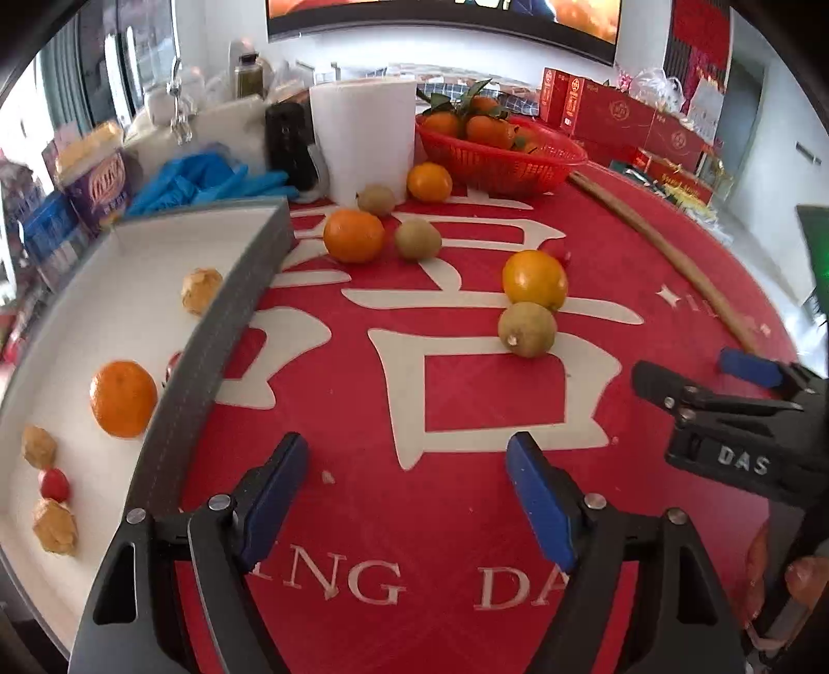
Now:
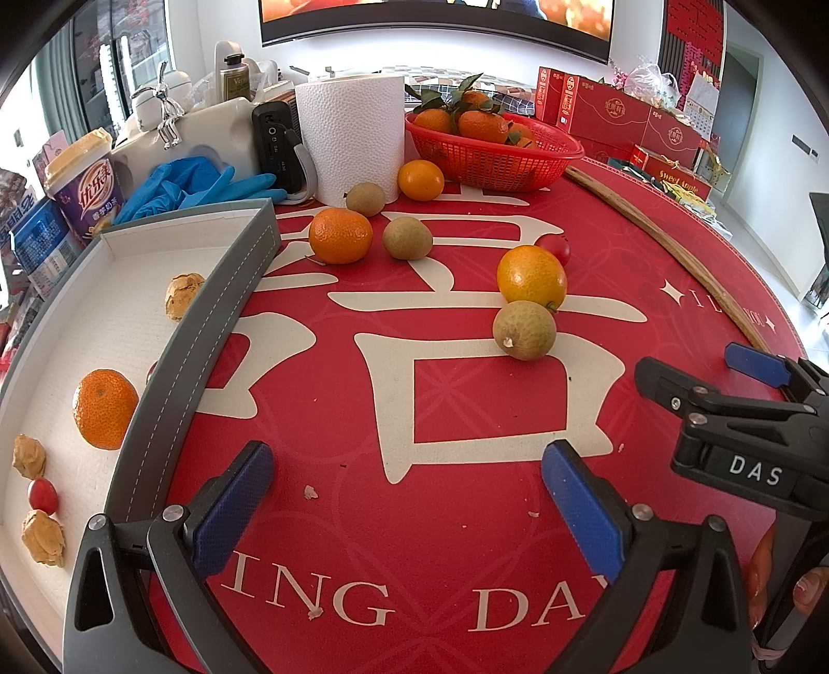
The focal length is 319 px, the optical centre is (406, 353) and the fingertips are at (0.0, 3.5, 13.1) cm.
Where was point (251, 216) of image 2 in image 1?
[267, 214]
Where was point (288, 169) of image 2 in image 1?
[300, 168]
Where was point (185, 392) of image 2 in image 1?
[205, 383]
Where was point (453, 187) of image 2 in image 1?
[460, 190]
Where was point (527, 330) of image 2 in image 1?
[530, 330]
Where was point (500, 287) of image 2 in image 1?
[505, 288]
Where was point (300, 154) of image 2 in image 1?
[313, 154]
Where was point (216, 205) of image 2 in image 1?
[230, 202]
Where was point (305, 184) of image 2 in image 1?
[316, 183]
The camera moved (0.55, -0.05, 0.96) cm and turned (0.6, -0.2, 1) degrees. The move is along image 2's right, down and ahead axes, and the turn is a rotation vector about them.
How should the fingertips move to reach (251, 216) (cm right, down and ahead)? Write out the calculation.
Match in image 1: (267, 214)
Lens distortion: too large to triangulate
Estimated depth: about 16.8 cm
Right of the camera: about -9.6 cm
Down from the camera: about -8.5 cm
From the fingertips = (right, down, depth) - fingertips = (-9.6, -8.5, 16.8) - (0.0, 3.5, 13.1) = (-9.6, -12.0, 3.7) cm
Between the fingers? no
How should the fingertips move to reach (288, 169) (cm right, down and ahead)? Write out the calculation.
Match in image 1: (300, 168)
Lens distortion: too large to triangulate
Estimated depth: about 21.4 cm
Right of the camera: about -9.5 cm
Down from the camera: about -14.9 cm
From the fingertips = (right, down, depth) - fingertips = (-9.5, -14.9, 21.4) - (0.0, 3.5, 13.1) = (-9.5, -18.4, 8.3) cm
Between the fingers? no
